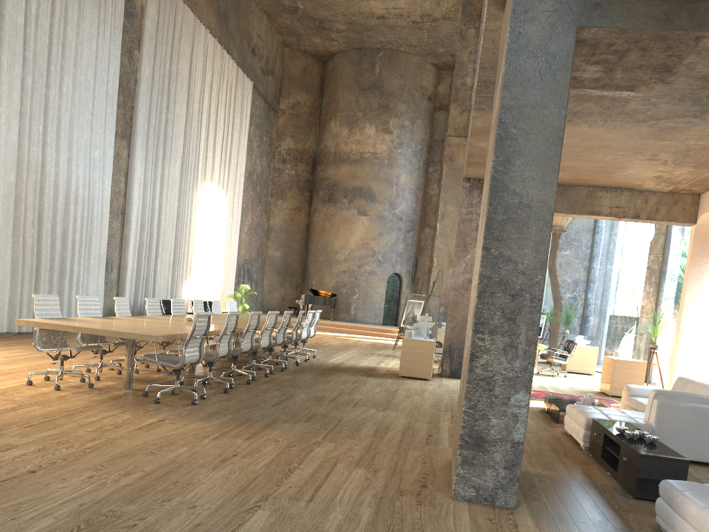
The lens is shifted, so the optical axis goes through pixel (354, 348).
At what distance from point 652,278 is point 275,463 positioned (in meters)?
13.6

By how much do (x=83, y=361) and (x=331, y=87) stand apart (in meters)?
20.5

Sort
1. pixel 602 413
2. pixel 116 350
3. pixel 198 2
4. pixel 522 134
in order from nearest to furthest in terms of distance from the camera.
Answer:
pixel 522 134, pixel 602 413, pixel 116 350, pixel 198 2

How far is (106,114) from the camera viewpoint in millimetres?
13298

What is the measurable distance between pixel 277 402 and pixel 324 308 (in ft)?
62.0

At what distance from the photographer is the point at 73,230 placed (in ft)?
41.4

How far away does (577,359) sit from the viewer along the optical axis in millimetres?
15786

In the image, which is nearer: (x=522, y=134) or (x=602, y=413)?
(x=522, y=134)

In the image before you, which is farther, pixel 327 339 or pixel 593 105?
pixel 327 339

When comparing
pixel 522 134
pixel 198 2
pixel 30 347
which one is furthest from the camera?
pixel 198 2

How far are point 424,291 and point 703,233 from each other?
16.4m

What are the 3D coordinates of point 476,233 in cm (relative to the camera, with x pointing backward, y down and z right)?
(-1165, -219, 234)

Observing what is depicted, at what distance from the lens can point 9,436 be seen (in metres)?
4.73

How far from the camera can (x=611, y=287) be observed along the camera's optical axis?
26970mm

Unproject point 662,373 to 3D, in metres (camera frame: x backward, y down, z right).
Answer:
(-24.37, 0.99, 12.36)

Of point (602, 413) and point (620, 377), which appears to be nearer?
point (602, 413)

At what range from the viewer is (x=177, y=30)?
1592cm

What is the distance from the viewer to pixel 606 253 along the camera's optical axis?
4258 centimetres

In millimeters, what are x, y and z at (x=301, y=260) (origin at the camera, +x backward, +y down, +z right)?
(-27397, -3939, -2385)

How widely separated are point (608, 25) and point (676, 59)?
0.74 meters

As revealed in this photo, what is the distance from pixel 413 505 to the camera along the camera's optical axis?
4.10 meters

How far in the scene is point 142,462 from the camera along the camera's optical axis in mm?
4431

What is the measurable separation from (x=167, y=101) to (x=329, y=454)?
13.8m
